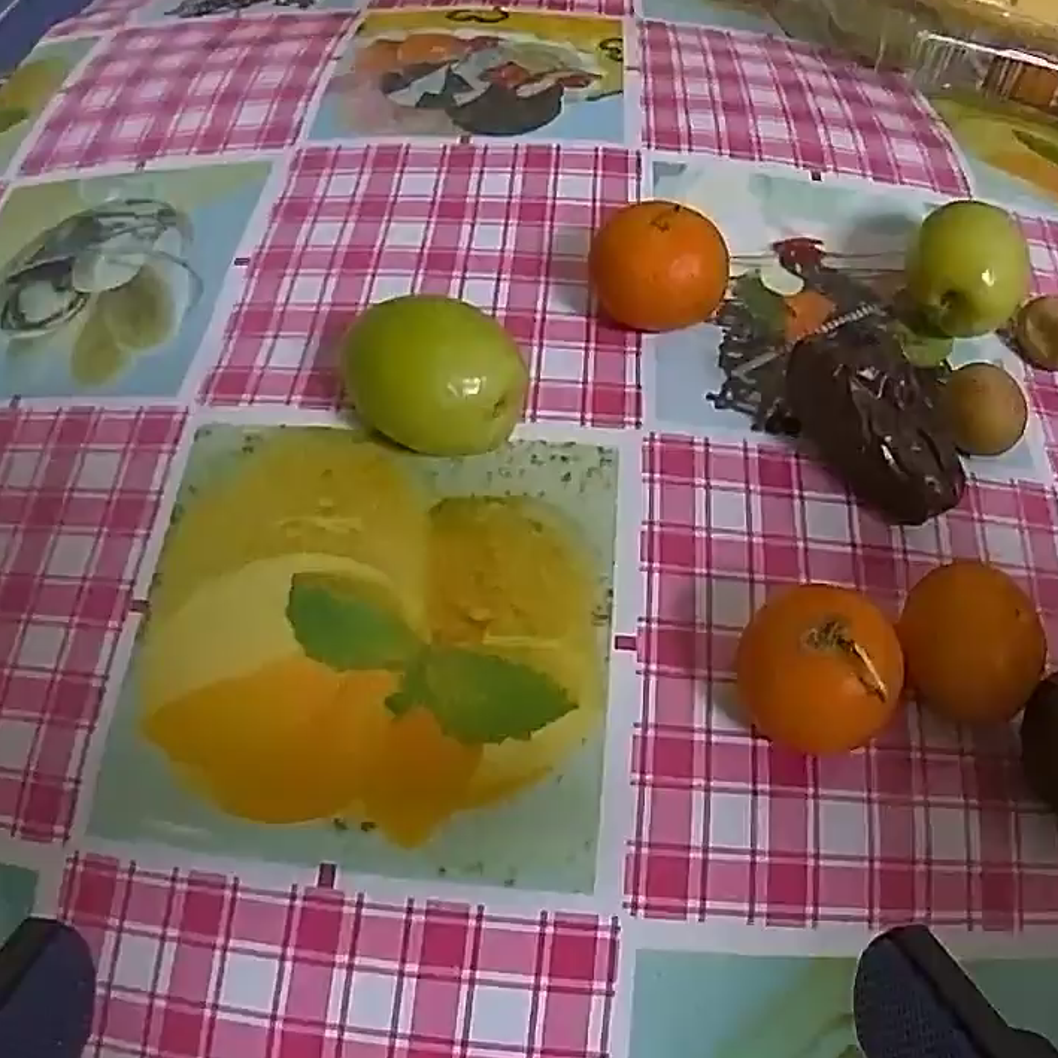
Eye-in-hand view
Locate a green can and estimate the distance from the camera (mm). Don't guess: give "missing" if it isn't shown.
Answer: missing
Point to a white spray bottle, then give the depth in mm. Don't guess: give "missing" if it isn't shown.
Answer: missing
